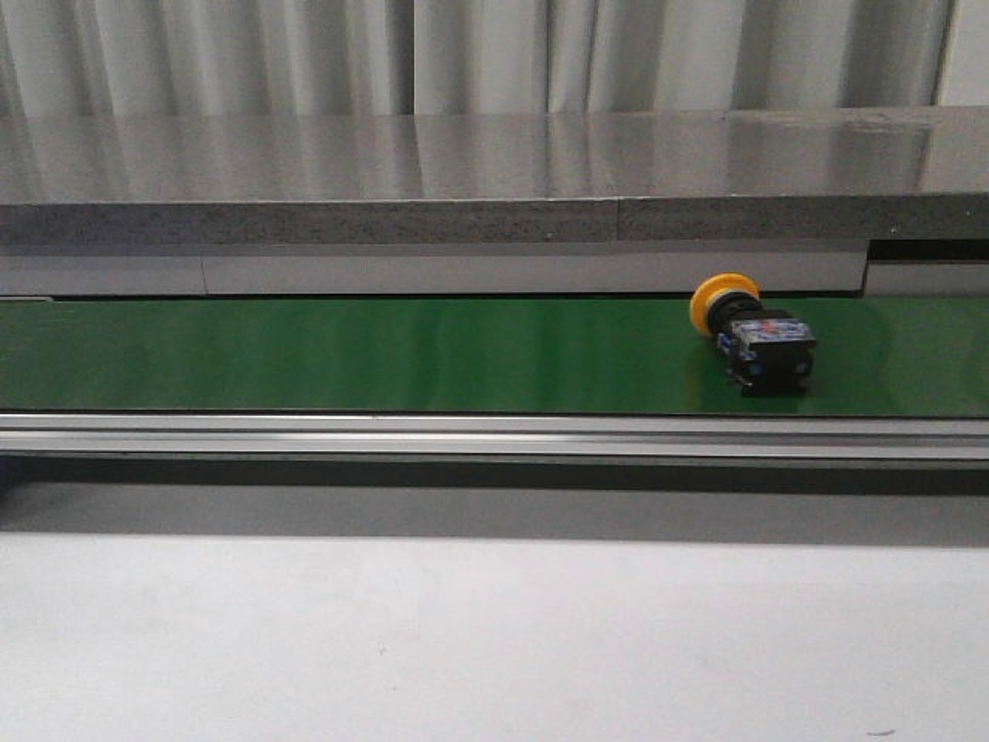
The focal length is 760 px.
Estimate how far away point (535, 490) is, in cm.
41.5
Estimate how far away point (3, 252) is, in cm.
69.9
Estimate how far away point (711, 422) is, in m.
0.355
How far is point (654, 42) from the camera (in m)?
1.234
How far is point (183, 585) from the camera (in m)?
0.351
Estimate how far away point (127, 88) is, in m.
1.248
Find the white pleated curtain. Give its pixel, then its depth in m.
(59, 57), 1.258 m
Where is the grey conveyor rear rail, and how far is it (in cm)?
(881, 266), 66.9 cm
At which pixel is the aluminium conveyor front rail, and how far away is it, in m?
(252, 436), 0.369 m
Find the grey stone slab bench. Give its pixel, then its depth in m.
(70, 180), 1.302 m
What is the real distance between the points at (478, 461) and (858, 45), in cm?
115.8
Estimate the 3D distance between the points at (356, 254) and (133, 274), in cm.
21.2
